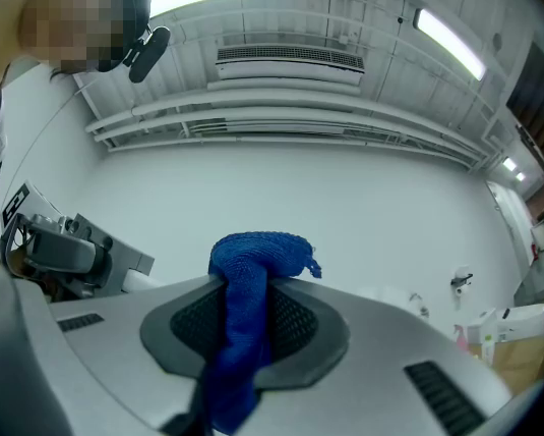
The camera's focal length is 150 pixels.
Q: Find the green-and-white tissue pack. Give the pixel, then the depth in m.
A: No green-and-white tissue pack in this image
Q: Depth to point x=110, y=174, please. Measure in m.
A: 1.211 m
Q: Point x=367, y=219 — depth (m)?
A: 1.126 m
